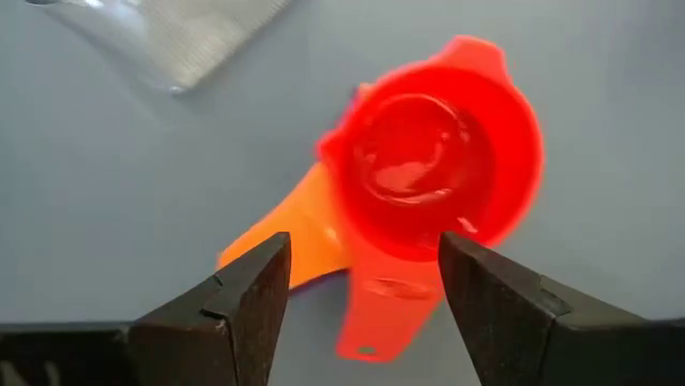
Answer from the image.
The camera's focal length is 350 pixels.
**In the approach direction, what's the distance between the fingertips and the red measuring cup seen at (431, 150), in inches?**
2.6 in

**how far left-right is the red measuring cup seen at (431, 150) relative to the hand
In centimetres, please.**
right by 3.2 cm

